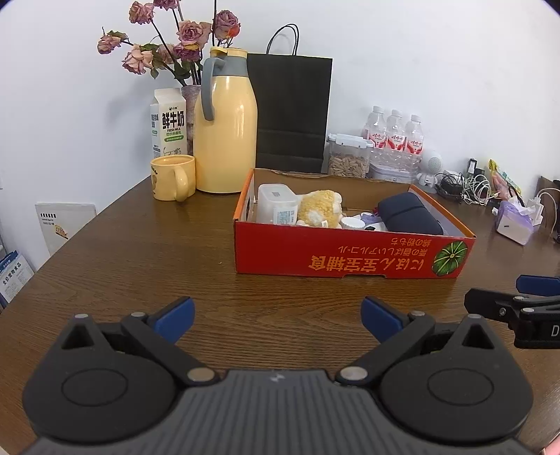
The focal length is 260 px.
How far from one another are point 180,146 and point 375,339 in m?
0.589

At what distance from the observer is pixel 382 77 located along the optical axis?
2.067ft

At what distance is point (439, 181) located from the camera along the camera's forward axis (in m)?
0.733

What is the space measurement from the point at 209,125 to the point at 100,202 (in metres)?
0.663

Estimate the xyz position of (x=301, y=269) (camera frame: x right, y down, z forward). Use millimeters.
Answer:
(27, 42, 308)

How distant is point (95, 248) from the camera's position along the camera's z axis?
1.087ft

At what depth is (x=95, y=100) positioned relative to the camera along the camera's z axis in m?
0.652

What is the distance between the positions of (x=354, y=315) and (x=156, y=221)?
35.1cm

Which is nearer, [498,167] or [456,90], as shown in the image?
[456,90]

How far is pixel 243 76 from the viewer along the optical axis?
0.465m

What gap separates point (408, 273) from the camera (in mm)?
318

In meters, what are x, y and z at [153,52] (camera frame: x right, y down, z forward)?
(-0.317, -0.462, 0.491)

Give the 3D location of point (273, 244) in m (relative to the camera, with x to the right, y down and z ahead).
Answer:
(-0.005, 0.011, 0.289)

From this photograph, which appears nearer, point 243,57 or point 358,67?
point 243,57

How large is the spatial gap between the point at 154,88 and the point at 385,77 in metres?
0.700

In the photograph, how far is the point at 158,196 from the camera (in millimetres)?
497

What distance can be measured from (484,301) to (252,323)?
20.6cm

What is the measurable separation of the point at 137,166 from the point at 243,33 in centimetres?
54.1

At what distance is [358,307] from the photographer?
0.273m

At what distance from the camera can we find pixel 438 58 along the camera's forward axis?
1.884ft

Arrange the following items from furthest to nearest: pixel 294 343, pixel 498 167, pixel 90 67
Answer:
pixel 498 167 → pixel 90 67 → pixel 294 343

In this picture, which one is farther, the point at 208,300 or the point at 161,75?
the point at 161,75

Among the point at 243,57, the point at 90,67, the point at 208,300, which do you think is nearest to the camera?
the point at 208,300
